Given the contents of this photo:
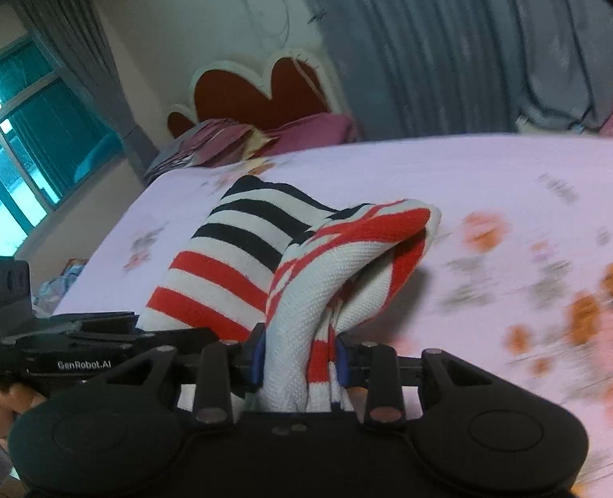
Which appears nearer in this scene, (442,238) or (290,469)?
(290,469)

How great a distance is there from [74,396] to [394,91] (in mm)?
1536

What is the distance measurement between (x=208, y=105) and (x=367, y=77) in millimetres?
1152

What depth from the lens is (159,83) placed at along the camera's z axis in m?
1.90

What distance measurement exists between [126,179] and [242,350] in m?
2.45

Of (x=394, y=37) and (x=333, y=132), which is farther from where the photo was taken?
(x=333, y=132)

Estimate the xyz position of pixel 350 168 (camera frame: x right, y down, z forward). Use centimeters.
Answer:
(7.5, -13.8, 49.1)

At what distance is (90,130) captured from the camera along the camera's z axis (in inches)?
75.90

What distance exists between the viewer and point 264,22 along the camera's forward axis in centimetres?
129.4

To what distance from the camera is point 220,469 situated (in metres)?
0.04

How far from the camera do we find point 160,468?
0.04 meters

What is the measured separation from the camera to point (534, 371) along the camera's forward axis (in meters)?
0.17

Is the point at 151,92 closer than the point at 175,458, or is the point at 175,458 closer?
the point at 175,458

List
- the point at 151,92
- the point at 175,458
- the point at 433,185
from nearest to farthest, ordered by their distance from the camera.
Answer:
the point at 175,458 → the point at 433,185 → the point at 151,92

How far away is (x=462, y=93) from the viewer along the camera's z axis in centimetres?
110.7

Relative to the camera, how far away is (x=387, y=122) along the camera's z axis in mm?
1393

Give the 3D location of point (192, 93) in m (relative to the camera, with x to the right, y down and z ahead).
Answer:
(-0.825, -1.136, 1.832)

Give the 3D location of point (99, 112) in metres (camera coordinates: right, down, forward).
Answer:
(-1.511, -1.021, 1.616)

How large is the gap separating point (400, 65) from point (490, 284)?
4.286 ft

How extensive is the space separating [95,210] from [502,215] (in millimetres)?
2408

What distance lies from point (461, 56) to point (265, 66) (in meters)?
1.09

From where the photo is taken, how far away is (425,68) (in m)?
1.11

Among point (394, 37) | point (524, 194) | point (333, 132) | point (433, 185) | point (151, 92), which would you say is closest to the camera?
point (524, 194)
